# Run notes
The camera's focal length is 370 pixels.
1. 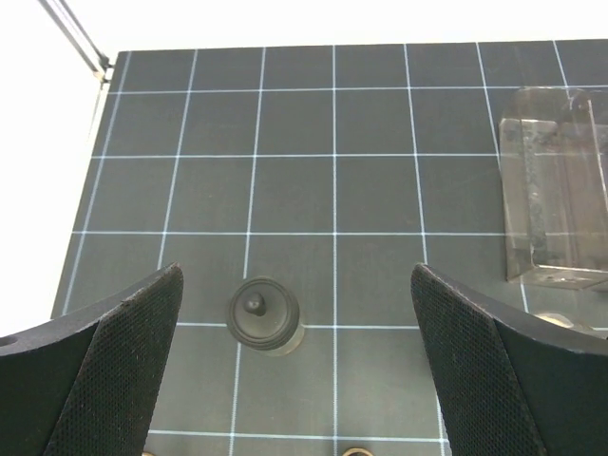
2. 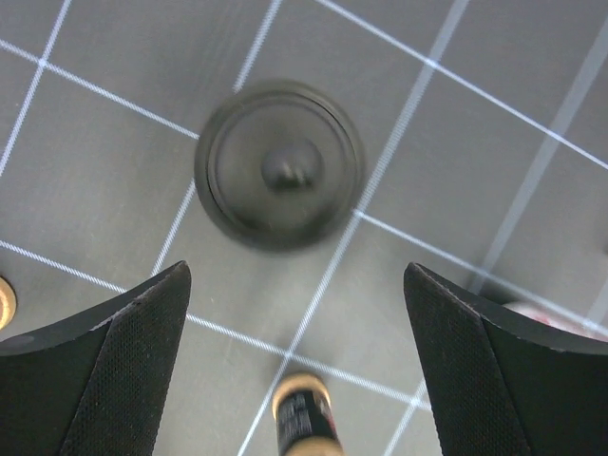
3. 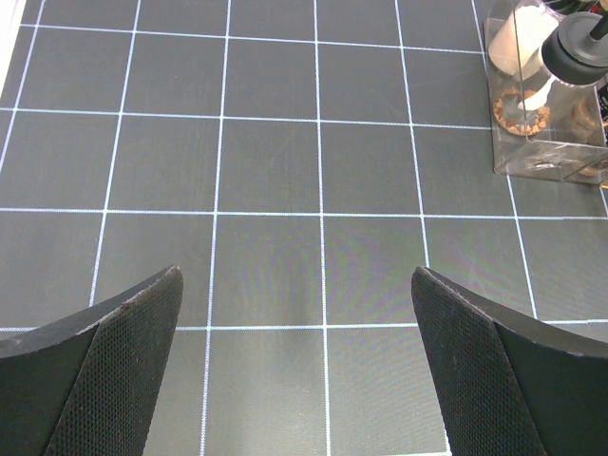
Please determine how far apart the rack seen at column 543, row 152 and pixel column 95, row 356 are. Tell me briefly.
That's roughly 40.5 centimetres.
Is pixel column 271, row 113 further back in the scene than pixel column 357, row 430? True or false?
true
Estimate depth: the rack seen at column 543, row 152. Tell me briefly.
The rack seen at column 543, row 152 sits about 35.8 centimetres away.
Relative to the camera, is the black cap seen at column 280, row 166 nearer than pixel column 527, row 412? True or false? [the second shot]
false
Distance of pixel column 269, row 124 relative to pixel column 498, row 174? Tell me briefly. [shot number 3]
Around 25.4 centimetres.
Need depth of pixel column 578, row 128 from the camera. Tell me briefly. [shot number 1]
Depth: 48.0 centimetres.
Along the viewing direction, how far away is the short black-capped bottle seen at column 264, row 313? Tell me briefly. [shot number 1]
Approximately 30.1 centimetres.
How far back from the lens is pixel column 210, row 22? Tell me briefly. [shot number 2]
The camera is 22.0 centimetres from pixel column 210, row 22.
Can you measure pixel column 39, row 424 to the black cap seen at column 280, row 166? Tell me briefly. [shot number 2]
About 19.0 centimetres, straight-line.
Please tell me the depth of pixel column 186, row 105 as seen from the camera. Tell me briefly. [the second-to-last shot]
That's 22.5 centimetres.
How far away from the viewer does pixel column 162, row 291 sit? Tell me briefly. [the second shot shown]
Looks like 12.4 centimetres.
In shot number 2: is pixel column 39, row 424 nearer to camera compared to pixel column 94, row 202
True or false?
true
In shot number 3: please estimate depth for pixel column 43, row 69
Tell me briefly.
It's 39.1 centimetres away.
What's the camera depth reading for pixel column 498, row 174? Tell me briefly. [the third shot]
Somewhere near 40.5 centimetres.
